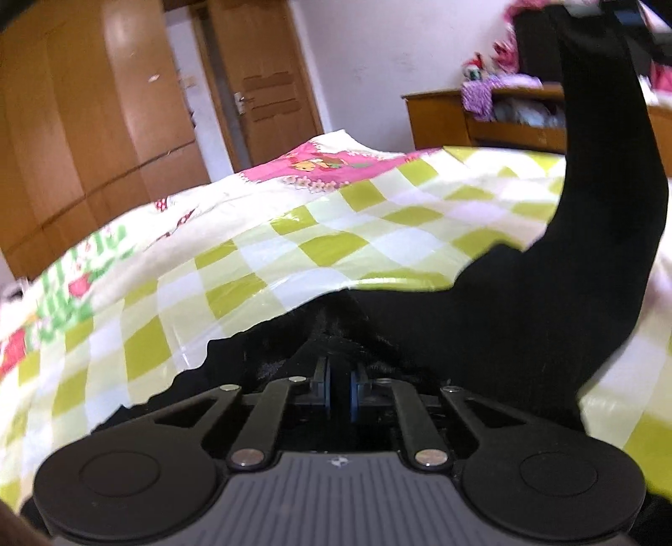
**Question:** Can you measure the bed near (252, 252) to point (156, 426)?
**Answer:** 301 mm

**Question:** Can you measure point (133, 193) to point (273, 433)?
**Answer:** 2120 mm

**Question:** Can you measure point (212, 283) to point (361, 209)?
**Answer:** 216 mm

**Question:** Can you measure point (170, 344) to point (311, 72)?
**Answer:** 2893 mm

**Question:** Does the bed near (252, 252) fall at a range of less than 200 mm from the camera?
**Answer:** no

**Question:** Could you estimate how far point (361, 209) is from the camera?
**Answer:** 411 mm

**Question:** For point (156, 426) and point (311, 72), whose distance to the camera is larger?
**Answer:** point (311, 72)

